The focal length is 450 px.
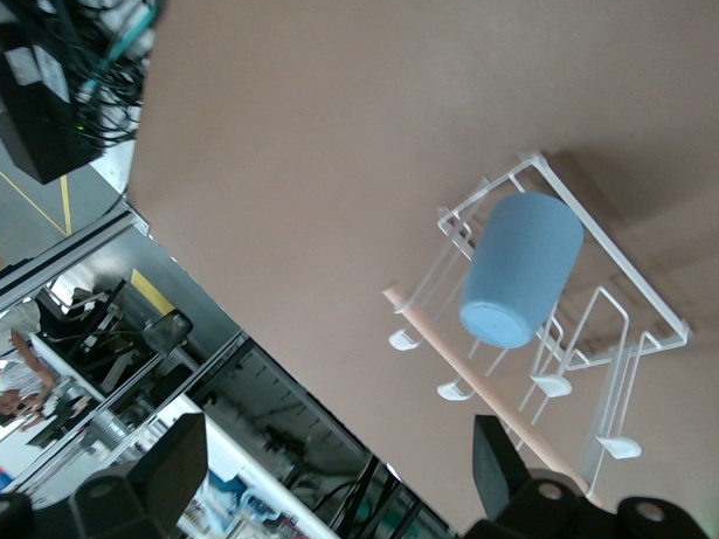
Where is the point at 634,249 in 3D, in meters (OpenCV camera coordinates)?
(0.245, -0.018, 0.396)

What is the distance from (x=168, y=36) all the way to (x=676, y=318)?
0.64 m

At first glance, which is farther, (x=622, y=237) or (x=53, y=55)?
(x=53, y=55)

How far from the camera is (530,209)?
33.6 centimetres

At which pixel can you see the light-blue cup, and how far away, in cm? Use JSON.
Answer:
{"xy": [524, 269], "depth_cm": 30.7}

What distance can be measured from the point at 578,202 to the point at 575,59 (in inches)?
4.73

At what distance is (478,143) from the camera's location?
418 mm

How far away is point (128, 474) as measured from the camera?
11.9cm

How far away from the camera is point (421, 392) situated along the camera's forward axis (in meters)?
0.74

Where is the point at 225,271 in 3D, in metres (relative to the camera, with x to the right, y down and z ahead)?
(-0.255, 0.004, 0.865)

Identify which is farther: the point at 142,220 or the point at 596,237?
the point at 142,220

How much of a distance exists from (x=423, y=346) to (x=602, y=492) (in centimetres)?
33.3

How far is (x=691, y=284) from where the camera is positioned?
1.268 feet

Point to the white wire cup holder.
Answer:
(628, 267)

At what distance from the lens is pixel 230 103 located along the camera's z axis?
570 mm

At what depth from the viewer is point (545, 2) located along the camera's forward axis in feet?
1.05

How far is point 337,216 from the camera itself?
59.0 centimetres

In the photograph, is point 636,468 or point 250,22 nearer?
point 250,22

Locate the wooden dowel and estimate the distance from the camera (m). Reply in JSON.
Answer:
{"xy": [481, 375], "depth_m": 0.345}

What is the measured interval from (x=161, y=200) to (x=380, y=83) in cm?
54.9
